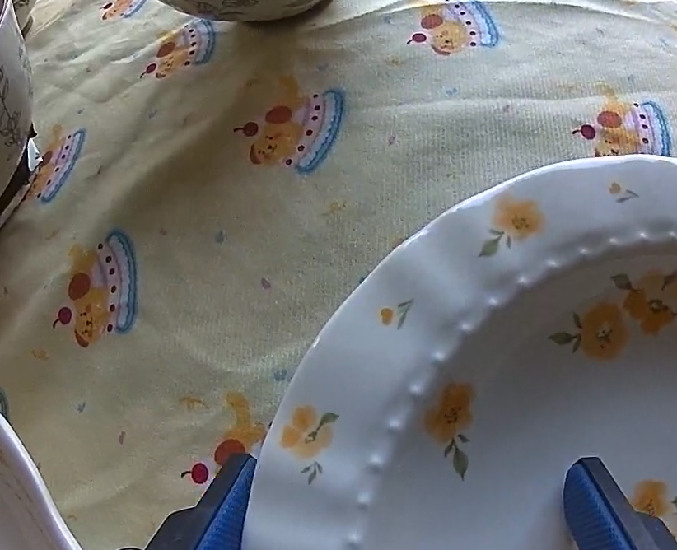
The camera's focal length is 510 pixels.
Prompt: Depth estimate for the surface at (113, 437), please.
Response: 14.2cm

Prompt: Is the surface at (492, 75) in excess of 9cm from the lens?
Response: Yes

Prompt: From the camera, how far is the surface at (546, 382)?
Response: 11.1cm

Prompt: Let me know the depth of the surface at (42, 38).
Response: 24.2cm

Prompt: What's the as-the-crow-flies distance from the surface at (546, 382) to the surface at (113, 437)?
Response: 12.7cm

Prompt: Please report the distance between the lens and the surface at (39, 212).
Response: 18.6cm

